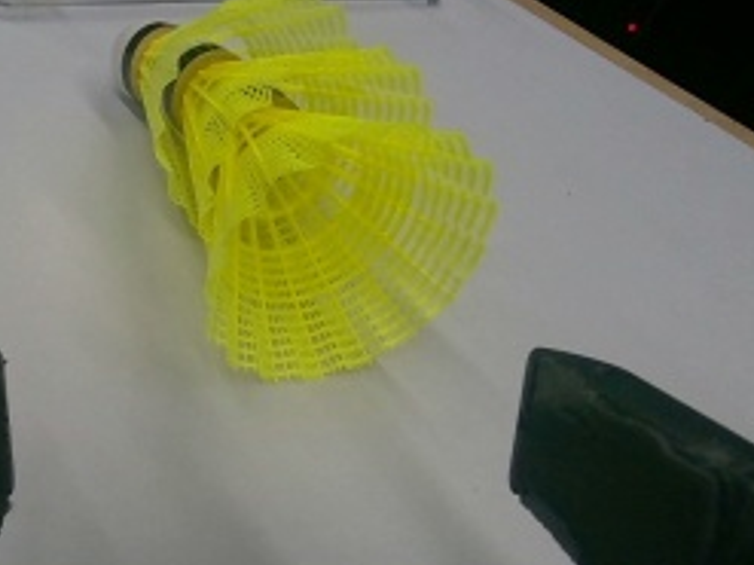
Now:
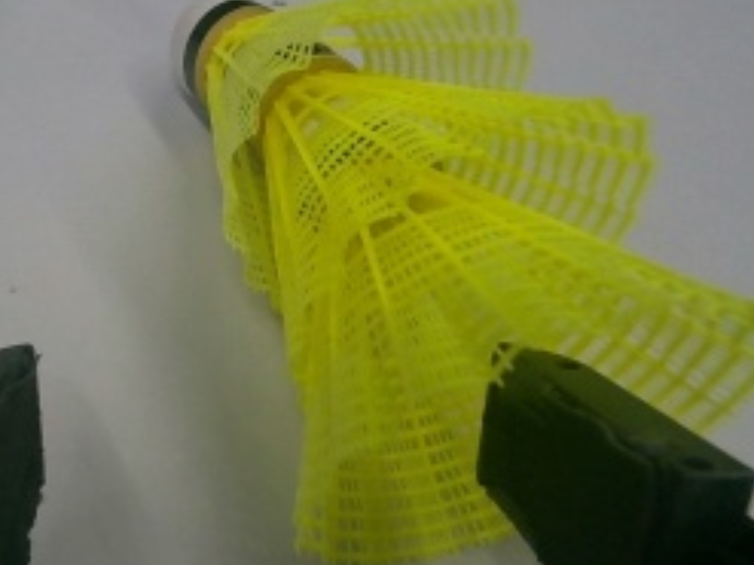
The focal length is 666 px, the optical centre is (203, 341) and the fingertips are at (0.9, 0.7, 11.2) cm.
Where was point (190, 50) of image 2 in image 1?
[126, 60]
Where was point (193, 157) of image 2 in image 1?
[133, 143]
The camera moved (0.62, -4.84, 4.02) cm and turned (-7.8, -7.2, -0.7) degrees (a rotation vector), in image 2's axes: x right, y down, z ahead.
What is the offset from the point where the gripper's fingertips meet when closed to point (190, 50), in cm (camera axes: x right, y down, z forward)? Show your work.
Same point in image 1: (126, 60)
Lens distortion: small
With the camera's turn undone = (126, 60) rotated by (7.8, 7.2, 0.7) degrees = (212, -52)
Shift in y = -52 − 50 = -102 px
Pixels from centre = -52 − 341 = -393 px
Depth = (focal length × move down − pixels from centre × move ahead) / shift = (666 × (-4.84) − (-393) × 4.02) / (-102) = (-3223.44 − (-1579.86)) / (-102) = -1643.58 / (-102) = 16.1 cm
Right of the camera = (x − centre x) × depth / focal length = (190 − 203) × 16.1 / 666 = -0.3 cm
Down from the camera = (y − centre y) × depth / focal length = (50 − 341) × 16.1 / 666 = -7.0 cm
Offset = (right, down, depth) − fingertips = (-0.3, -7.0, 16.1) − (0.9, 0.7, 11.2) = (-1.2, -7.7, 4.9) cm
Would closing now pinch that exact spot? no
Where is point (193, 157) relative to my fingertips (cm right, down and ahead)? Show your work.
Same point in image 1: (133, 143)
Lens distortion: small
With the camera's turn undone = (133, 143) rotated by (7.8, 7.2, 0.7) degrees = (219, 40)
Shift in y = 40 − 157 = -117 px
Pixels from centre = 40 − 341 = -301 px
Depth = (focal length × move down − pixels from centre × move ahead) / shift = (666 × (-4.84) − (-301) × 4.02) / (-117) = (-3223.44 − (-1210.02)) / (-117) = -2013.42 / (-117) = 17.2 cm
Right of the camera = (x − centre x) × depth / focal length = (193 − 203) × 17.2 / 666 = -0.3 cm
Down from the camera = (y − centre y) × depth / focal length = (157 − 341) × 17.2 / 666 = -4.8 cm
Offset = (right, down, depth) − fingertips = (-0.3, -4.8, 17.2) − (0.9, 0.7, 11.2) = (-1.2, -5.5, 6.0) cm
Would closing now pinch that exact spot? no
